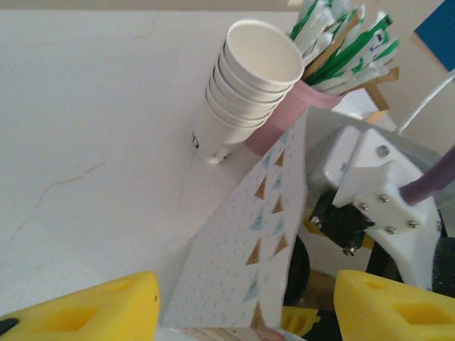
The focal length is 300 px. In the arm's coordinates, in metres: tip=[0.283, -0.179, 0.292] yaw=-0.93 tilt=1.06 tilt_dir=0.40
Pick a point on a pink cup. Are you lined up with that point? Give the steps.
Pink cup: at (303, 96)
Where the gripper would land if lowered vertically: (143, 338)
Error right in the image ≈ 0.133 m
Error up in the image ≈ 0.264 m
Image right, in the arm's axes = (cos(yaw), sin(yaw)) = (cos(-0.93), sin(-0.93)) = (0.598, -0.802)
Image up, in the arm's axes = (-sin(yaw), cos(yaw)) = (0.802, 0.598)
Move = error right × image right + error up × image up = 0.133 × (0.598, -0.802) + 0.264 × (0.802, 0.598) = (0.291, 0.051) m
Goal = tip + move = (0.283, -0.179) + (0.291, 0.051) = (0.574, -0.128) m
Distance to move = √(0.291² + 0.051²) = 0.295 m
Lined up (within 0.02 m)? 0.295 ≥ 0.02, so no
